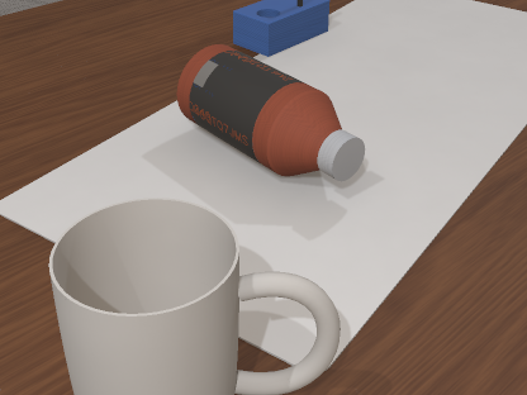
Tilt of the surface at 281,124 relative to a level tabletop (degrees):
59
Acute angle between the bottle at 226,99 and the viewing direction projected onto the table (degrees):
41
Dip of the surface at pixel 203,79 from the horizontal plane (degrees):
50
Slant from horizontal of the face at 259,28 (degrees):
89
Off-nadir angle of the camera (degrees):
56
